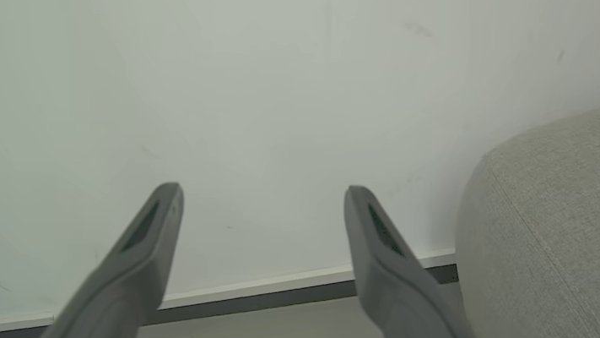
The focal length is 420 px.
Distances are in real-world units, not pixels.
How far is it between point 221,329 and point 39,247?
385 millimetres

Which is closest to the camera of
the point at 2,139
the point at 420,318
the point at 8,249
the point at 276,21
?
the point at 420,318

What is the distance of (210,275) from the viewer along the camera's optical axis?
0.764 m

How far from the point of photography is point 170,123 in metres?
0.608

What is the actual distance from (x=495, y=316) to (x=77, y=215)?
666 millimetres

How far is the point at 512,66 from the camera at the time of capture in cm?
54.8

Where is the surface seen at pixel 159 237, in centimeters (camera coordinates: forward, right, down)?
(8.8, -3.1, 1.5)

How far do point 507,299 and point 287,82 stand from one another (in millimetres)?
371

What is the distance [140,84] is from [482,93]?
475 mm

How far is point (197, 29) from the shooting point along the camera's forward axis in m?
0.538

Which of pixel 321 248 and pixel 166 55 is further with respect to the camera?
pixel 321 248

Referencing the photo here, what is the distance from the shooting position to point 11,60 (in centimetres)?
56.9

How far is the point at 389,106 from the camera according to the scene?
58.3 centimetres

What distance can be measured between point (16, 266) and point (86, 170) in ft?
1.042

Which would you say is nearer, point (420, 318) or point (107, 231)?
point (420, 318)

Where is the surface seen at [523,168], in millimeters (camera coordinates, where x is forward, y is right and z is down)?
(398, 208, -1)

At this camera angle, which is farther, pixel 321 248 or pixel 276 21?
pixel 321 248

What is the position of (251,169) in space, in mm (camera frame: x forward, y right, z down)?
(642, -78, 0)

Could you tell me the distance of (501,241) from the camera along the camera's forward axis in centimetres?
37.2

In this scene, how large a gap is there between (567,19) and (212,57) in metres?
0.449

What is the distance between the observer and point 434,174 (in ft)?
2.076

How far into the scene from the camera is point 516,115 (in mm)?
580

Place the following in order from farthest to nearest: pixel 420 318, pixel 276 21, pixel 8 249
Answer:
pixel 8 249 → pixel 276 21 → pixel 420 318
